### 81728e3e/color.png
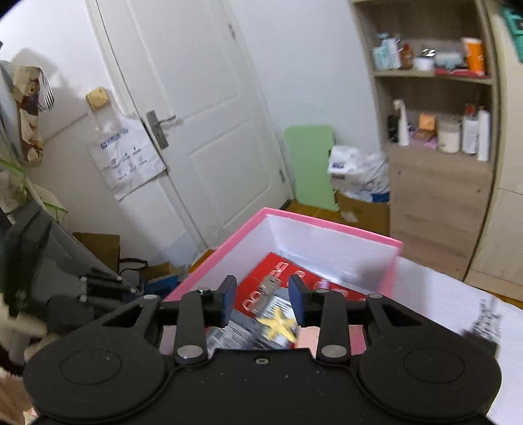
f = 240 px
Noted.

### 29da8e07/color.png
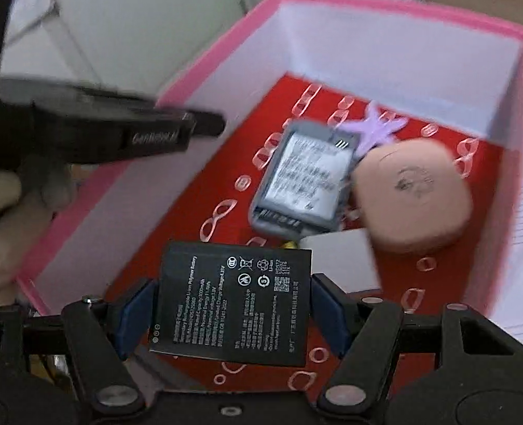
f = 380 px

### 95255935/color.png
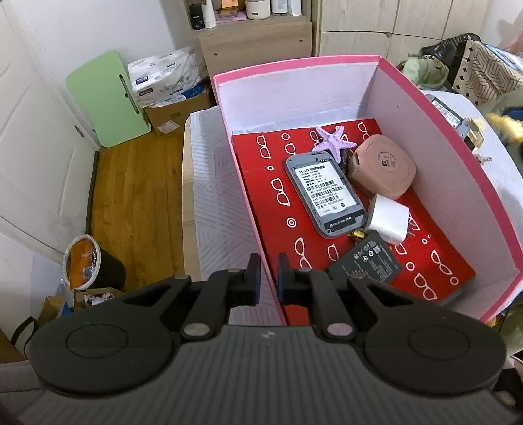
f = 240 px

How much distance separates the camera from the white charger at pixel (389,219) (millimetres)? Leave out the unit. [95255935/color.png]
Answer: 222
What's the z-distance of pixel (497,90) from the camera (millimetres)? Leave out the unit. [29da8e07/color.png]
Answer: 241
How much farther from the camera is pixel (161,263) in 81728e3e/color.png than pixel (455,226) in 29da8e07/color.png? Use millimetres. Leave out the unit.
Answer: 1033
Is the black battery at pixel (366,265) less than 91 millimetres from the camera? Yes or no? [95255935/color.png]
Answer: No
